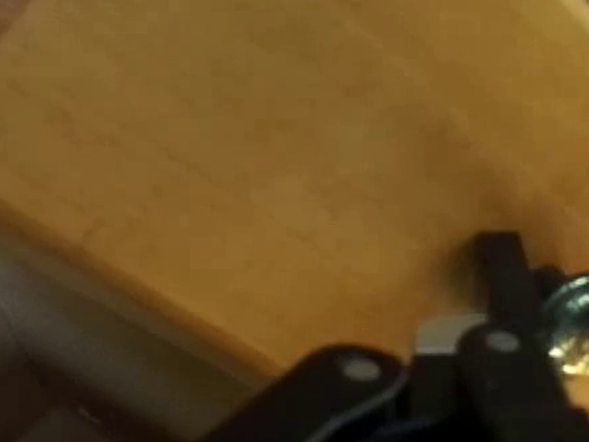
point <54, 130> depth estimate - 13.1 cm.
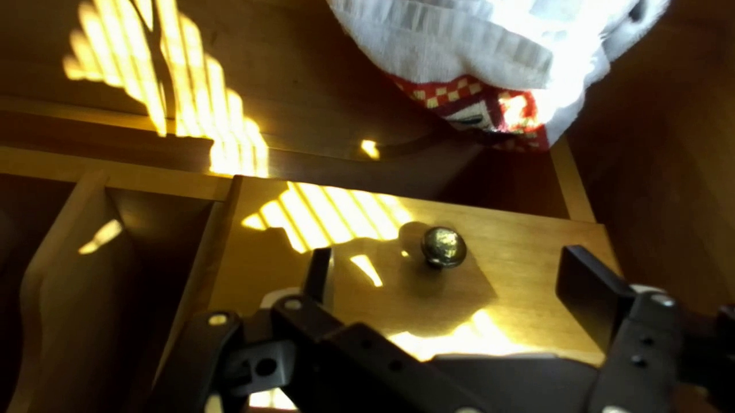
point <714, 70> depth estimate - 30.9 cm.
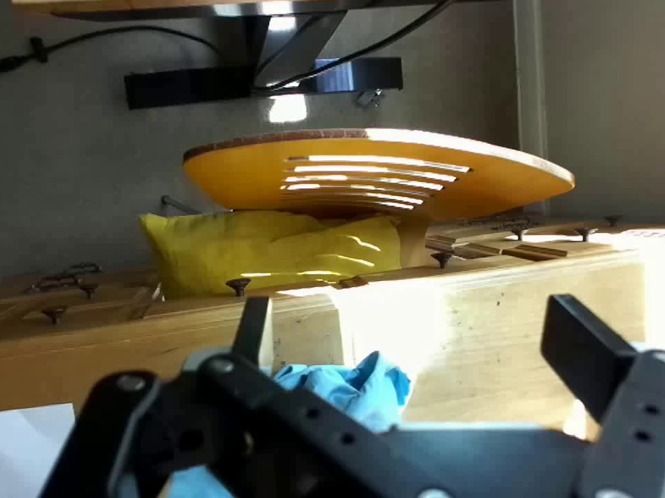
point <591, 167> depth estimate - 123.2 cm.
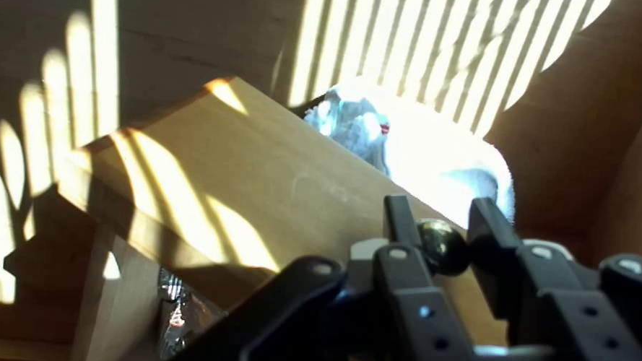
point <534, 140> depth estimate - 34.9 cm.
